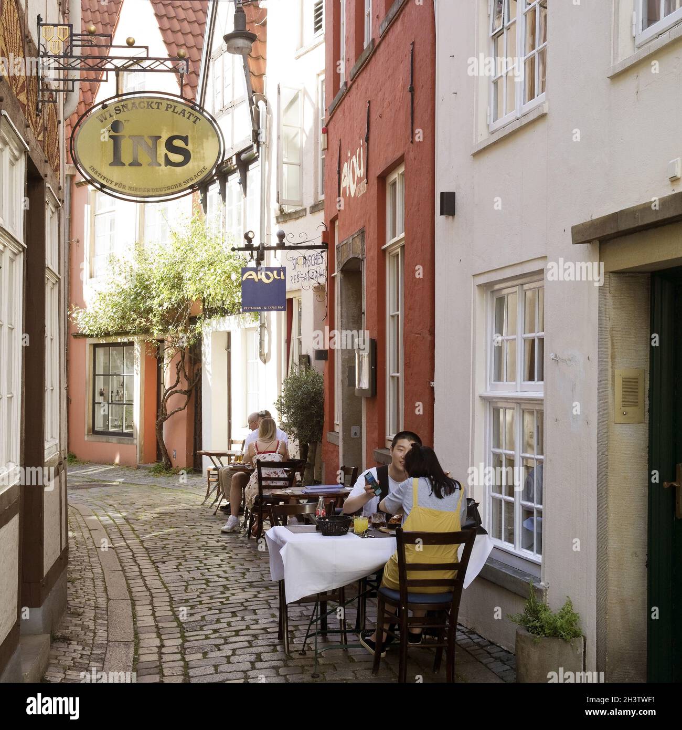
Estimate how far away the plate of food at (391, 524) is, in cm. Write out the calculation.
Edges: (380, 532), (402, 516)
Actual span ~ 18.7 cm
Span in the image = sqrt((402 - 380)**2 + (532 - 516)**2) = 27 px
Focal length ~ 920 px
Depth = focal length * actual span / span in the image = 920 * 18.7 / 27 = 637.2 cm
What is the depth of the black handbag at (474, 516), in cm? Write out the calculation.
Edges: (477, 502), (477, 534)
Actual span ~ 20.4 cm
Span in the image = 534 - 502 = 32 px
Depth = focal length * actual span / span in the image = 920 * 20.4 / 32 = 586.5 cm
